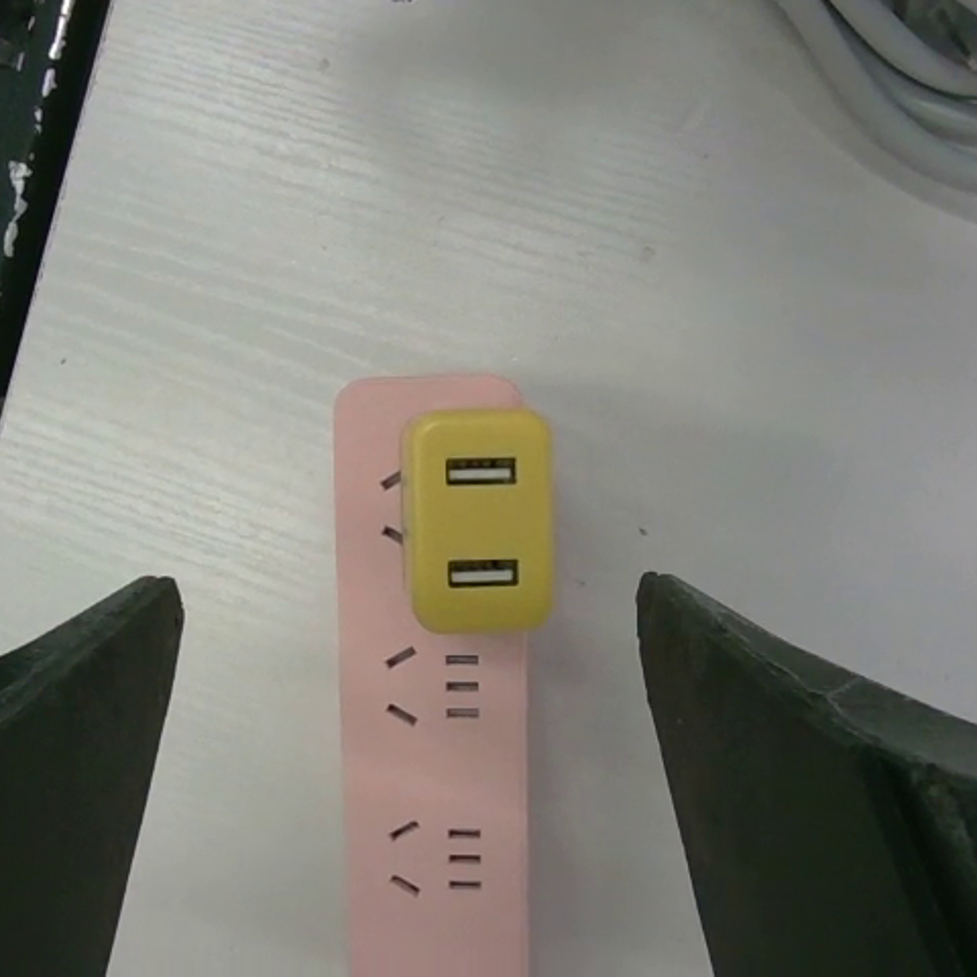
To get to the pink power strip at (432,686), does the yellow plug at (473,473) need to travel up or down in the frame? Answer in JSON.
=> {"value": "down"}
Is the yellow plug at (473,473) left or right of the fingertips from this viewpoint? Answer in JSON.
=> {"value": "right"}
